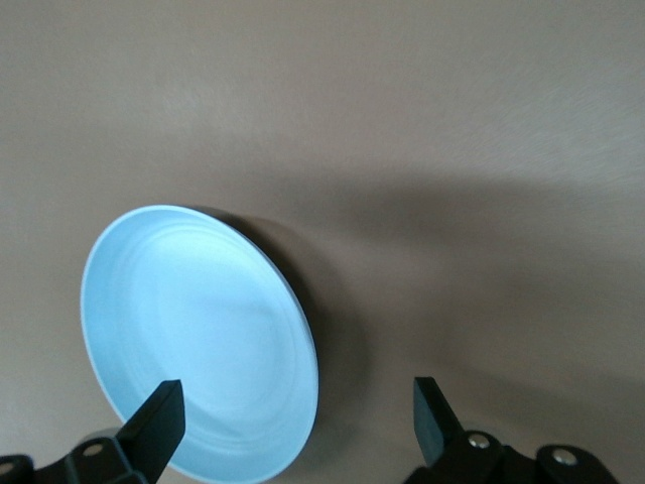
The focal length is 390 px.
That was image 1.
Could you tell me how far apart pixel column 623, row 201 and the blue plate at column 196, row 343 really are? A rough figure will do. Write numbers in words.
Eleven inches
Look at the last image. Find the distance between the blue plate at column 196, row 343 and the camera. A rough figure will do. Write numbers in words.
Eleven inches
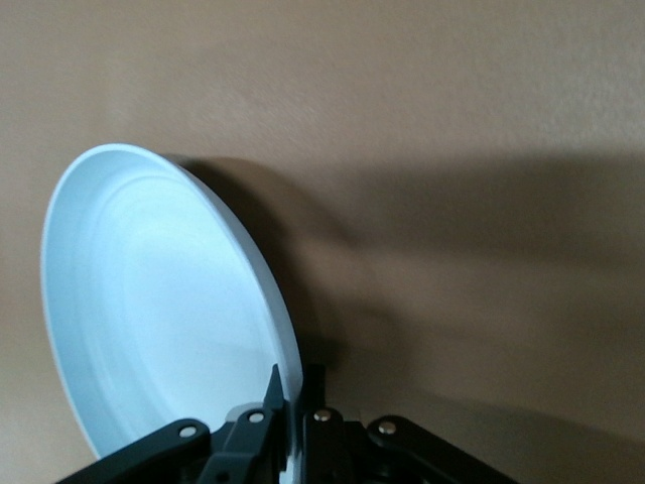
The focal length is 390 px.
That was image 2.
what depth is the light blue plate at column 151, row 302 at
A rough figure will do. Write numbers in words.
Eight inches
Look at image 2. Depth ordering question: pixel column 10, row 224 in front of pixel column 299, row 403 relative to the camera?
No
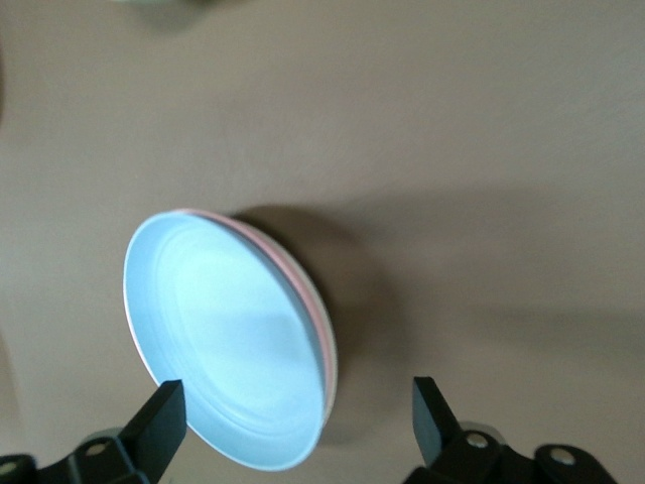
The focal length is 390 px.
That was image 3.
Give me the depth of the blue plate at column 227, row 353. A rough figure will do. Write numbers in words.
Twelve inches
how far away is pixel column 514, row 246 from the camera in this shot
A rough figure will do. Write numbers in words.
Nine inches
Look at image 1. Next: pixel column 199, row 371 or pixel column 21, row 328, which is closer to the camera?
Pixel column 199, row 371
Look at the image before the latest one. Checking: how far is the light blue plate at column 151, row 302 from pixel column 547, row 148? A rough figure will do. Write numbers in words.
Eight inches
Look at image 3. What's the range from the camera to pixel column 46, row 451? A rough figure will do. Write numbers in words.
Twenty inches
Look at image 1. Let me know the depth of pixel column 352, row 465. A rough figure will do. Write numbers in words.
Ten inches
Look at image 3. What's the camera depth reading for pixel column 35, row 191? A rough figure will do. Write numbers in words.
Sixteen inches
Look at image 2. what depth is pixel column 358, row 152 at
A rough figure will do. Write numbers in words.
Six inches
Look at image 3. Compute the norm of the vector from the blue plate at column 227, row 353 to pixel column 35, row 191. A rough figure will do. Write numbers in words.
Twelve inches
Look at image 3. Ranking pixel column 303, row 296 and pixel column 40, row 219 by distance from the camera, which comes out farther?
Pixel column 40, row 219
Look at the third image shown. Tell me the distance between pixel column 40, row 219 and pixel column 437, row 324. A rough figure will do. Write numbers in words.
Seventeen inches
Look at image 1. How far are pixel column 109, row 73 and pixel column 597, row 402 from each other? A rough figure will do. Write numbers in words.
Fifteen inches
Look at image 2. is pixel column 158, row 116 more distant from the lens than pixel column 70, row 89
No
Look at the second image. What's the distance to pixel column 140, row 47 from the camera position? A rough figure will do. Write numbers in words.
Eight inches
